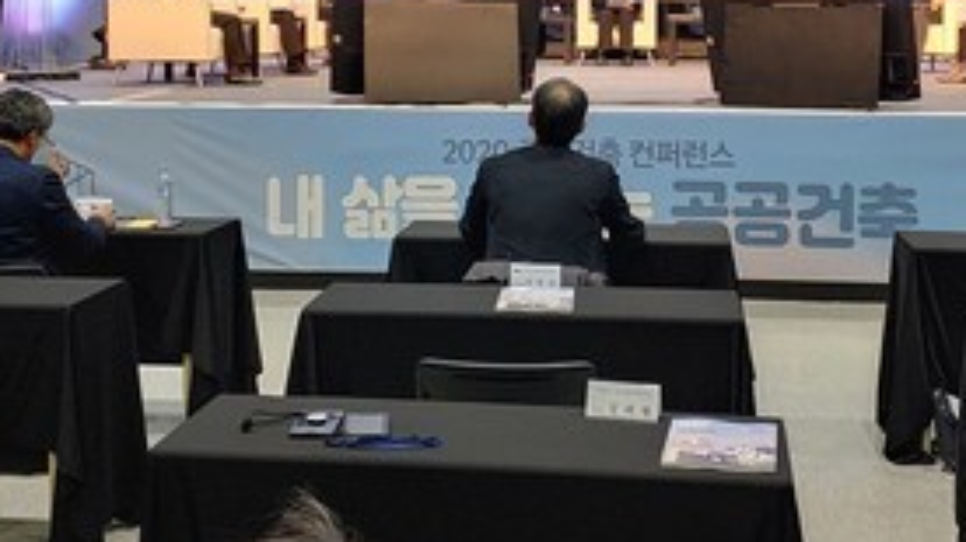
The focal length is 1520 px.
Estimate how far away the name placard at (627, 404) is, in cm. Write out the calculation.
Opposite edges: (584, 398), (662, 404)
Actual size ≈ 16.7 cm
Size in pixels = √((662 − 584)² + (404 − 398)²) = 78 px
Distance from the camera = focal length × actual size ÷ size in pixels = 1520 × 16.7 ÷ 78 = 325.4 cm
